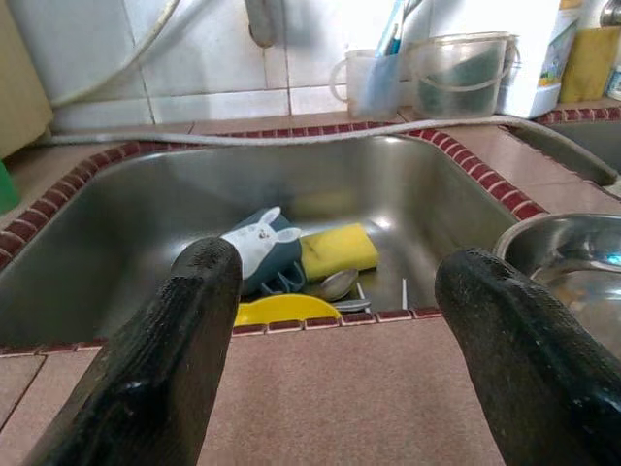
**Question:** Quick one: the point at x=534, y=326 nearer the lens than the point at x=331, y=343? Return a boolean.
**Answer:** true

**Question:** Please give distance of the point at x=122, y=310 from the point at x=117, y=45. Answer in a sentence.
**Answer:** The distance from the point at x=122, y=310 to the point at x=117, y=45 is 13.0 inches.

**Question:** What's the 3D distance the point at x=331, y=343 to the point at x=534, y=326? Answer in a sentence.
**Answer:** The point at x=331, y=343 and the point at x=534, y=326 are 5.4 inches apart.

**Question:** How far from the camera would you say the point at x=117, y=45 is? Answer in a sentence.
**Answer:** The image puts the point at x=117, y=45 at a depth of 19.2 inches.

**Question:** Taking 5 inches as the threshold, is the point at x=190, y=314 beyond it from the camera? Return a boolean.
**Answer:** false

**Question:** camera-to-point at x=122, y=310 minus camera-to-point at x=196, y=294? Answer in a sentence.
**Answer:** The depth gap between the point at x=196, y=294 and the farther point at x=122, y=310 is 13.9 inches.

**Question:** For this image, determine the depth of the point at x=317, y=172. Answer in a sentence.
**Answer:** The point at x=317, y=172 is at a depth of 19.9 inches.

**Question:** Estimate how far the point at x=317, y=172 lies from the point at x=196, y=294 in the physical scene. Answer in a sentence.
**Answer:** The distance of the point at x=196, y=294 from the point at x=317, y=172 is about 17.5 inches.

